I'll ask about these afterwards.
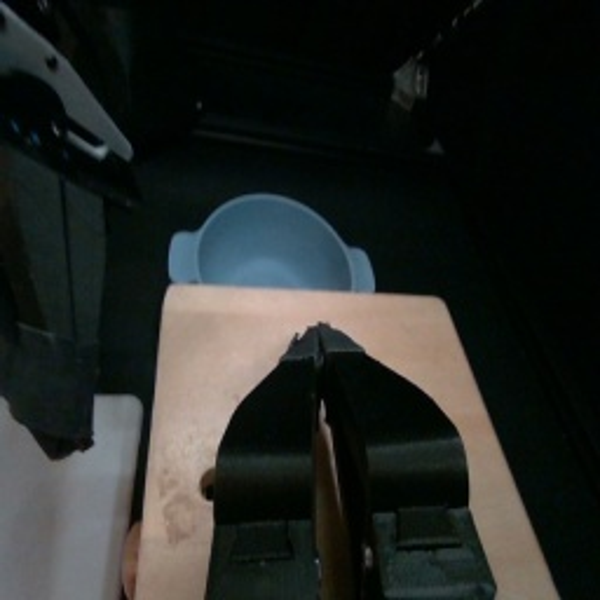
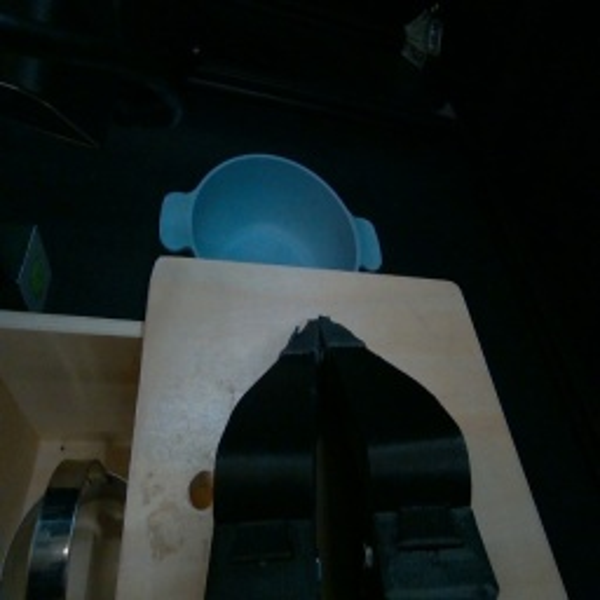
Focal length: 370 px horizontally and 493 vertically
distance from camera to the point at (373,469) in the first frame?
7.3 centimetres
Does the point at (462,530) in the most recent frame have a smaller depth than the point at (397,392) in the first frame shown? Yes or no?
yes
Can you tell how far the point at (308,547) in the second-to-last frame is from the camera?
6.9 centimetres
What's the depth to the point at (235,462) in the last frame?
7.3 centimetres
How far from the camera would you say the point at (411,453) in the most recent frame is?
7.2 centimetres
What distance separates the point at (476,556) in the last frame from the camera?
6.6 centimetres
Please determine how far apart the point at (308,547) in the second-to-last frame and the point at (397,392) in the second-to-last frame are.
3.5 centimetres
